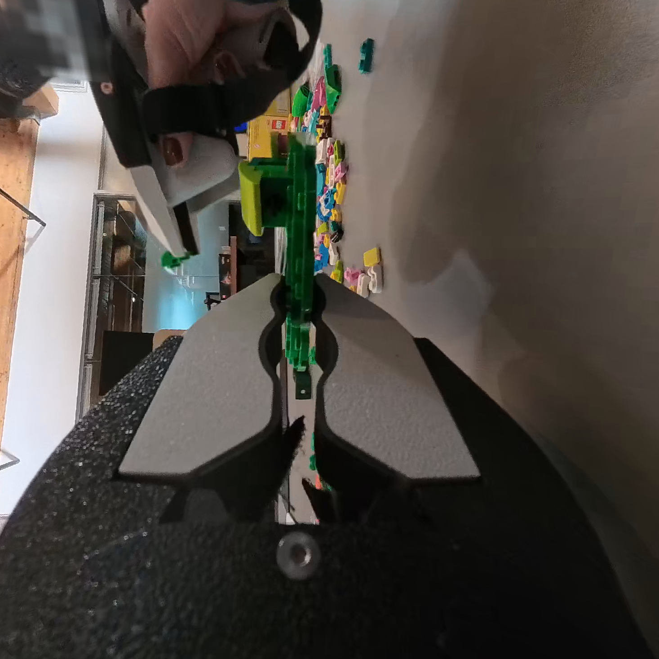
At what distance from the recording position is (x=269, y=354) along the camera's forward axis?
98 mm

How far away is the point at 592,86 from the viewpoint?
77mm

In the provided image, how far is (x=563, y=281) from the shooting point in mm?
86

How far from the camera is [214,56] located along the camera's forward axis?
0.583 feet

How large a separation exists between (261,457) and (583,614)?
0.167 feet

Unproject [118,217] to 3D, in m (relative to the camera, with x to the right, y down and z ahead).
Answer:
(-2.425, -1.298, 3.816)

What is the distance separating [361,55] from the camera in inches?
7.75

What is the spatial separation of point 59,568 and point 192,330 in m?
0.055

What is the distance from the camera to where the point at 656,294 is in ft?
0.226

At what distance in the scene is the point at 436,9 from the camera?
13.0cm

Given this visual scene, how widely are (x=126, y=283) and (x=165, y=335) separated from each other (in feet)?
8.545

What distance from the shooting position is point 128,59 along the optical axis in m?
0.166

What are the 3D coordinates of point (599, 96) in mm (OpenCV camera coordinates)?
(54, -48, 76)

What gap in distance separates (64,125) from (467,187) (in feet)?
17.345

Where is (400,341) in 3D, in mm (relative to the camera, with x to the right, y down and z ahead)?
(18, 2, 97)

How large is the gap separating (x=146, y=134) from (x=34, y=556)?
0.193m

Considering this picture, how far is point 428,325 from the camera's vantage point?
0.476 ft

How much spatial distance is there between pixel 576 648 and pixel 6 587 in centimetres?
7.2
